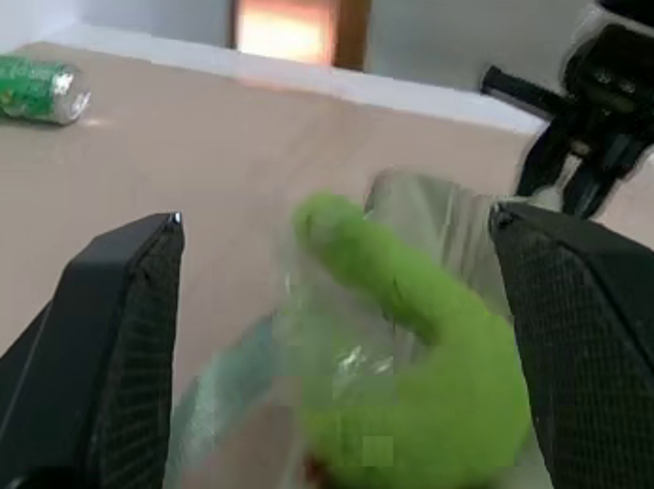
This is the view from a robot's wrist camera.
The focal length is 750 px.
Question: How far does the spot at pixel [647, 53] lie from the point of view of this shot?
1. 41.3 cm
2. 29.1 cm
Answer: 2

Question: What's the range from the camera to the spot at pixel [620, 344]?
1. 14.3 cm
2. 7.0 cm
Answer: 2

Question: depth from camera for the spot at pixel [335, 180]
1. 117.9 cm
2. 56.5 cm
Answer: 2

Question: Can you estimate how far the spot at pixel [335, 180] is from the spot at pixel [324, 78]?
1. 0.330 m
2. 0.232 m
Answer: 2

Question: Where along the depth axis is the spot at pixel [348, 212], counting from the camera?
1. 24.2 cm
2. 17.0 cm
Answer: 1

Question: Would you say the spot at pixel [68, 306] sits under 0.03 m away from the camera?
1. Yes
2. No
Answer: 2

